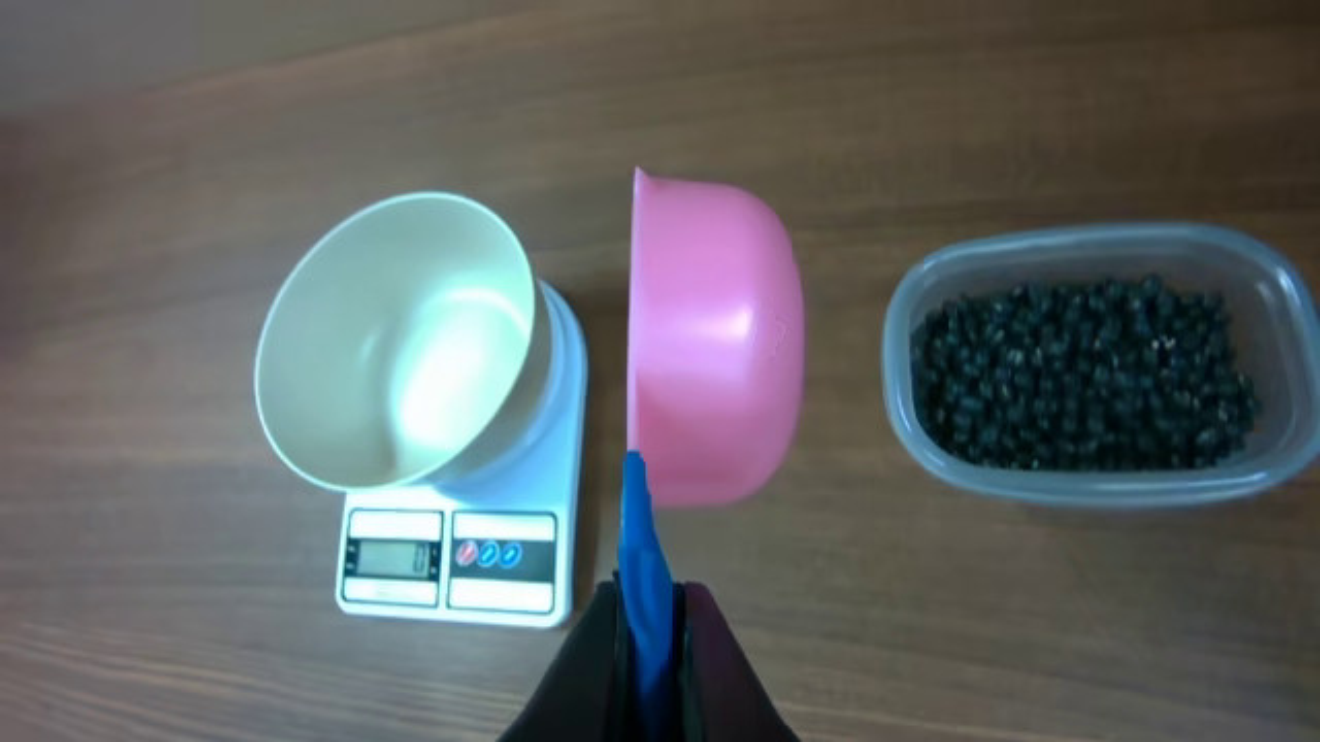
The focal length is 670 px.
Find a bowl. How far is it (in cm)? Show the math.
Pixel: (1207, 258)
Endpoints: (1101, 225), (1101, 506)
Size in pixels = 506 - 225 = 281 px
Physical size ≈ 12.2 cm
Depth = focal length × physical size / size in pixels = 670 × 12.2 / 281 = 29.1 cm
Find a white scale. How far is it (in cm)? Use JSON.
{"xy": [456, 549], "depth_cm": 38.7}
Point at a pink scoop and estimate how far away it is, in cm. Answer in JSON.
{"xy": [716, 330], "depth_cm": 11.1}
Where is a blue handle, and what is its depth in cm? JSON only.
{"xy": [644, 569], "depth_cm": 8.2}
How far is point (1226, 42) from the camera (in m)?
0.379
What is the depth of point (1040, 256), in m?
0.304
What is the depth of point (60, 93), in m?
0.697
